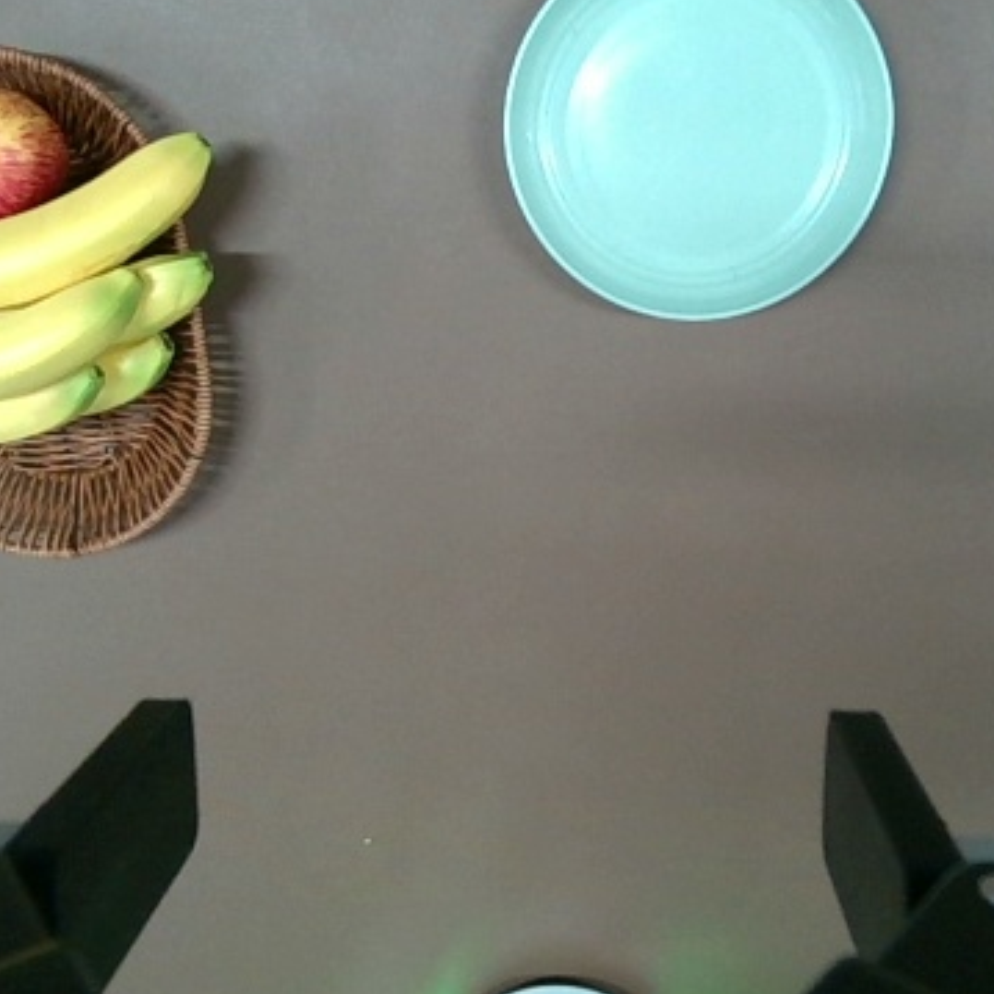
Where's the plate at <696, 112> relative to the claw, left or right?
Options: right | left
right
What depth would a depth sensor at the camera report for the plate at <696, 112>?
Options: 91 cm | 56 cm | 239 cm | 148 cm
56 cm
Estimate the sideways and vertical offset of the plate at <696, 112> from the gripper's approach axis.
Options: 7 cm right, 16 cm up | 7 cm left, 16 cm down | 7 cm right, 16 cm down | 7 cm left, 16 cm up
7 cm right, 16 cm up
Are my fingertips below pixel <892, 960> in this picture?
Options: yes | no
no
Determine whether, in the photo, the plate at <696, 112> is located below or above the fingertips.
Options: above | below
above
